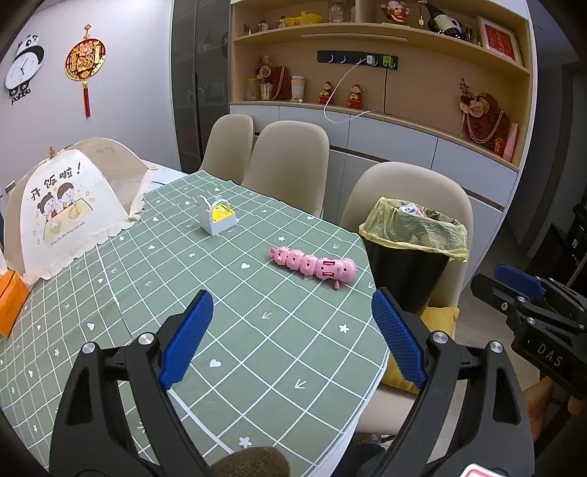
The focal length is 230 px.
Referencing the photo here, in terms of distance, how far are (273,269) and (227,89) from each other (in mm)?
1419

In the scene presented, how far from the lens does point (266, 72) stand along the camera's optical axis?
4.124 feet

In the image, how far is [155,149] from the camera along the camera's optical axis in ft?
5.72

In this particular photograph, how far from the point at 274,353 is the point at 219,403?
96mm

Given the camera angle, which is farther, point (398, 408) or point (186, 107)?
point (186, 107)

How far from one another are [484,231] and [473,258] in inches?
6.29

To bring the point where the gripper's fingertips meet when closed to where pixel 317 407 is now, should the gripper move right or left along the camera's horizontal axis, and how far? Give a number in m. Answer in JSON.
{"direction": "right", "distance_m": 0.031}

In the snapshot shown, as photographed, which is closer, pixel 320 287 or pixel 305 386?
pixel 305 386

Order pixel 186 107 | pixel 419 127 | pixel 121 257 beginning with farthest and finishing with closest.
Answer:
pixel 186 107 → pixel 419 127 → pixel 121 257

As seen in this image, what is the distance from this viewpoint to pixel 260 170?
110.1 centimetres

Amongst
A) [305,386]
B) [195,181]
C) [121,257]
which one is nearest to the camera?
[305,386]

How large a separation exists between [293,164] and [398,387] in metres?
0.96

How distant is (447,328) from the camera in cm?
47.1

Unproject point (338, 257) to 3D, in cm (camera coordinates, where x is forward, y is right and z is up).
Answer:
(40.5, 8.7, -4.3)

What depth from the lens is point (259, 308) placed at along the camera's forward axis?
0.31 m

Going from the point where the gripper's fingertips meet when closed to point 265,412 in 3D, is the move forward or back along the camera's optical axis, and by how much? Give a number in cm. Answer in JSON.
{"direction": "forward", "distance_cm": 6.1}

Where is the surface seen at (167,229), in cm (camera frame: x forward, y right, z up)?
(45.3, -27.9, 0.9)

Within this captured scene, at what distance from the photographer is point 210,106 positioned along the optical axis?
1.42 meters

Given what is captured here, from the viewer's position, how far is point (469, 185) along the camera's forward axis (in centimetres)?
73.8

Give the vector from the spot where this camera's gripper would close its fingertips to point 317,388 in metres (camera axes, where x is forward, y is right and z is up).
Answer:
(0.087, 0.032, -0.148)

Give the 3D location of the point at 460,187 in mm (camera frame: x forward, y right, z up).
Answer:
(498, 483, 131)

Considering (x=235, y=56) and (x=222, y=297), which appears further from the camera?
(x=235, y=56)

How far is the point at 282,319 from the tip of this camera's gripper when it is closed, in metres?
0.19

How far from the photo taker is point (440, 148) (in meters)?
0.75

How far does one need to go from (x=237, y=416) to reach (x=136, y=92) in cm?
222.7

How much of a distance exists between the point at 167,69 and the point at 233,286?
2.20 metres

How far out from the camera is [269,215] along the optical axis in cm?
50.6
